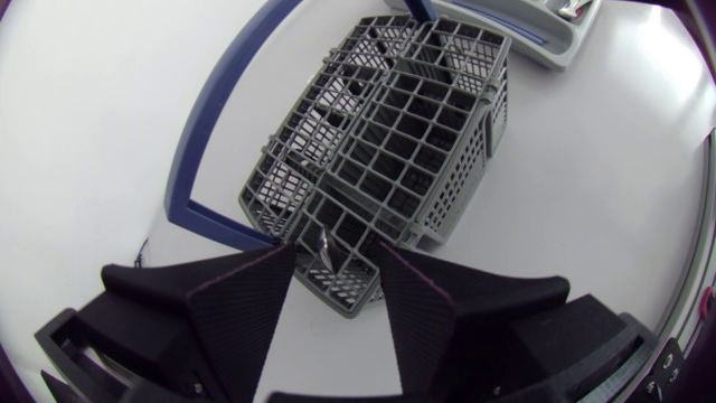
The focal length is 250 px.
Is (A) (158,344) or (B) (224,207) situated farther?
(B) (224,207)

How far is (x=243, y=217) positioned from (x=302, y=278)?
0.277 metres

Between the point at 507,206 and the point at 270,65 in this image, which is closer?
the point at 507,206

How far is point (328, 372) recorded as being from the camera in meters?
0.232

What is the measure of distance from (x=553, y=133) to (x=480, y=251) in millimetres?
147

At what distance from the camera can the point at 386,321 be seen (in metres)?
0.226

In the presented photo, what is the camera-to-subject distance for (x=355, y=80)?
187mm

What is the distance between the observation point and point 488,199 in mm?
218

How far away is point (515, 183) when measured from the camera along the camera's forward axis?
20.9cm

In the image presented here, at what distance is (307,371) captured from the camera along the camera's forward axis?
0.800 feet

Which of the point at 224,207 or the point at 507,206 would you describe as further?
the point at 224,207

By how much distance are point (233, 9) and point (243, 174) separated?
41.1 centimetres

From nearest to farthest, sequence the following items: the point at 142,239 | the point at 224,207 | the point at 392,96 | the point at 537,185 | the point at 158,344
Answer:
the point at 158,344 → the point at 392,96 → the point at 537,185 → the point at 224,207 → the point at 142,239

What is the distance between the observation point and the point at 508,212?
204 mm

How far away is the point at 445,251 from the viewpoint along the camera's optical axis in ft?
0.735

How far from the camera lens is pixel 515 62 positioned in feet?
0.790

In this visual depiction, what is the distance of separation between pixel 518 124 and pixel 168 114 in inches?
27.89

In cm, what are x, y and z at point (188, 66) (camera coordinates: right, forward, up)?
(-38.5, 48.0, 28.1)

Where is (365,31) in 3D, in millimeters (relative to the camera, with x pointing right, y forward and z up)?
(16, 205, 139)

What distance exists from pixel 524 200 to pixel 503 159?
47 millimetres

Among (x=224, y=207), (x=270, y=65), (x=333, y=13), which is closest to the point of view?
(x=224, y=207)

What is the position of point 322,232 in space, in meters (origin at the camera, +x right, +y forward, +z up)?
(-0.016, 0.159, -0.032)

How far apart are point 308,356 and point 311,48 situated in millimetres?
527
